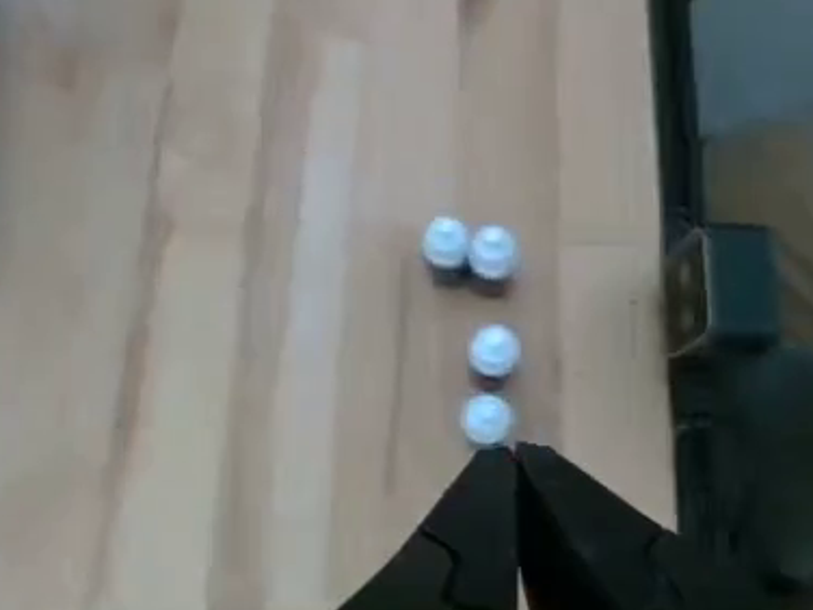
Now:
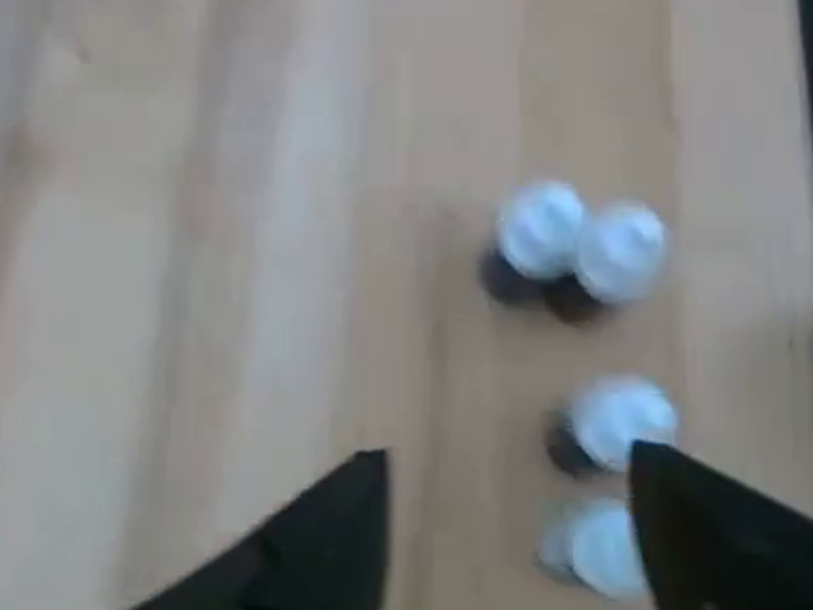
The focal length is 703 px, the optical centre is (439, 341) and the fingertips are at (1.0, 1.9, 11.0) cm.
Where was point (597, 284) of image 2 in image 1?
[483, 273]
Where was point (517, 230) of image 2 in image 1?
[431, 246]
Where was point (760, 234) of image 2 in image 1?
[617, 227]
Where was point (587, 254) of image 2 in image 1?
[471, 256]
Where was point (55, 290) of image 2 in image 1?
[180, 303]
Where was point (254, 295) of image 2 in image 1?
[291, 297]
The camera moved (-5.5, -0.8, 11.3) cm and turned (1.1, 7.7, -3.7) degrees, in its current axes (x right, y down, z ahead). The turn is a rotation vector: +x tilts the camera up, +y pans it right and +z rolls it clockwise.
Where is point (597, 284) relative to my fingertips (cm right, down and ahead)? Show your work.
Match in image 1: (483, 273)
Lens distortion: small
With the camera's turn undone = (483, 273) rotated by (-1.1, -7.7, 3.7) degrees = (392, 287)
Shift in x = 392 - 597 = -205 px
Pixels from centre = 392 - 439 = -47 px
Depth = (focal length * move right - pixels from centre * move ahead) / shift = (703 * (-5.5) - (-47) * 11.3) / (-205) = (-3866.5 - (-531.1)) / (-205) = -3335.4 / (-205) = 16.3 cm
Right of the camera = (x - centre x) * depth / focal length = (597 - 439) * 16.3 / 703 = 3.7 cm
Down from the camera = (y - centre y) * depth / focal length = (284 - 341) * 16.3 / 703 = -1.3 cm
Offset = (right, down, depth) - fingertips = (3.7, -1.3, 16.3) - (1.0, 1.9, 11.0) = (2.7, -3.2, 5.3) cm
Between the fingers? no
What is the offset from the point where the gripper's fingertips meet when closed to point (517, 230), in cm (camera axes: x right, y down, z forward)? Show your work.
Match in image 1: (431, 246)
Lens distortion: small
With the camera's turn undone = (431, 246) rotated by (-1.1, -7.7, 3.7) degrees = (342, 255)
Shift in x = 342 - 517 = -175 px
Pixels from centre = 342 - 439 = -97 px
Depth = (focal length * move right - pixels from centre * move ahead) / shift = (703 * (-5.5) - (-97) * 11.3) / (-175) = (-3866.5 - (-1096.1)) / (-175) = -2770.4 / (-175) = 15.8 cm
Right of the camera = (x - centre x) * depth / focal length = (517 - 439) * 15.8 / 703 = 1.8 cm
Down from the camera = (y - centre y) * depth / focal length = (230 - 341) * 15.8 / 703 = -2.5 cm
Offset = (right, down, depth) - fingertips = (1.8, -2.5, 15.8) - (1.0, 1.9, 11.0) = (0.8, -4.4, 4.8) cm
Between the fingers? no
